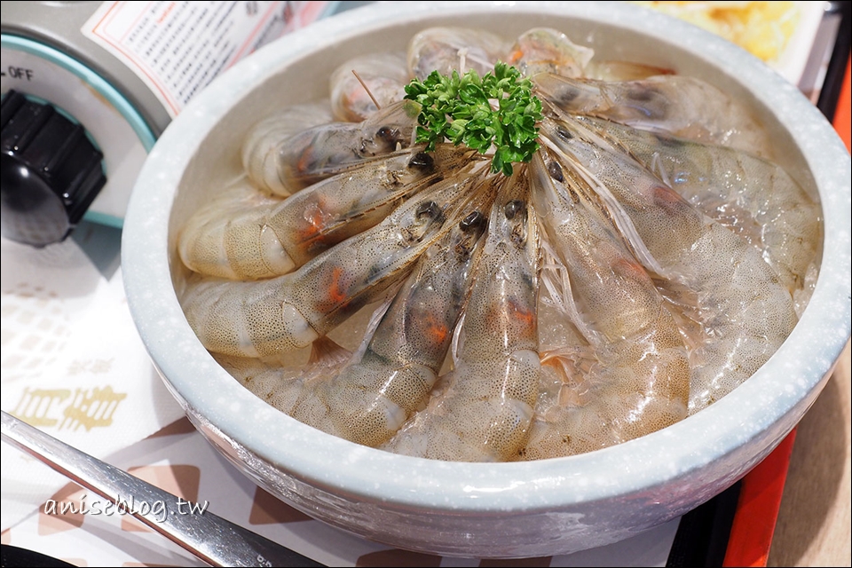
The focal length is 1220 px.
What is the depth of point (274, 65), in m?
0.406
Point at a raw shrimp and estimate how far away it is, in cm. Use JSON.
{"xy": [610, 327], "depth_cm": 34.5}
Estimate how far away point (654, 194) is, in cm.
35.5
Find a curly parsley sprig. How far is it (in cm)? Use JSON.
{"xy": [480, 114], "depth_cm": 34.0}
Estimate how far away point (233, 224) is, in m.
0.370
